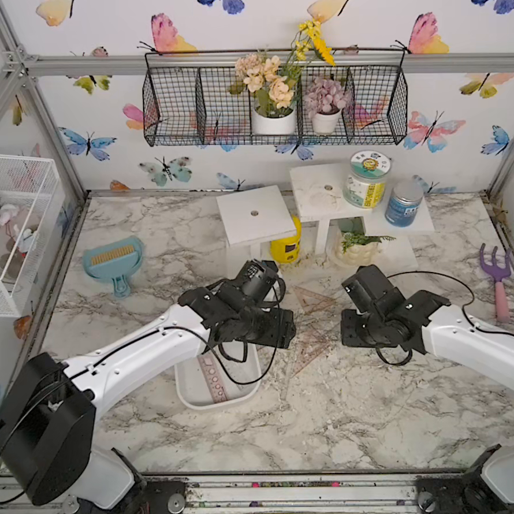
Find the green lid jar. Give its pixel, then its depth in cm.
(365, 185), 84.1 cm
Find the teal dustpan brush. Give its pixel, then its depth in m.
(107, 263), 1.073 m
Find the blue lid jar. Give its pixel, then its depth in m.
(401, 208), 0.904 m
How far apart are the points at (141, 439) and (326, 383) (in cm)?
37.7
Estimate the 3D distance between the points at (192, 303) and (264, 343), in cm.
19.8
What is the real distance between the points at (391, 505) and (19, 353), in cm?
83.6
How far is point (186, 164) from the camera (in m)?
1.211
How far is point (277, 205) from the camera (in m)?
0.991
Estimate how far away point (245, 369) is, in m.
0.913
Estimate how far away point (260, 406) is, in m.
0.865
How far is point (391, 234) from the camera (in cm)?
95.0
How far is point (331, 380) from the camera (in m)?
0.898
